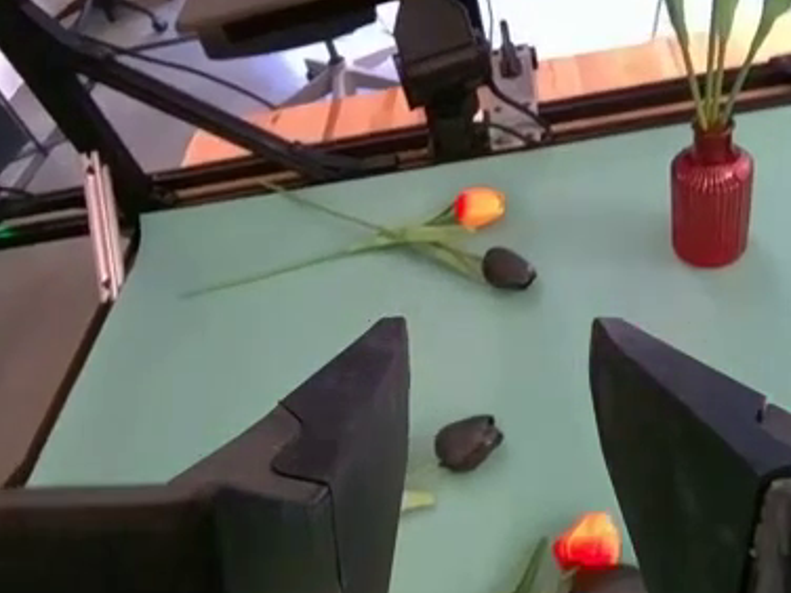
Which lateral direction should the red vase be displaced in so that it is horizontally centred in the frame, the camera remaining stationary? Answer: left
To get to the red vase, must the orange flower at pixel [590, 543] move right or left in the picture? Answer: right
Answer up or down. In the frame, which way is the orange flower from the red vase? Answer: down
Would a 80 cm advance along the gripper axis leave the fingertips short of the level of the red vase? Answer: no
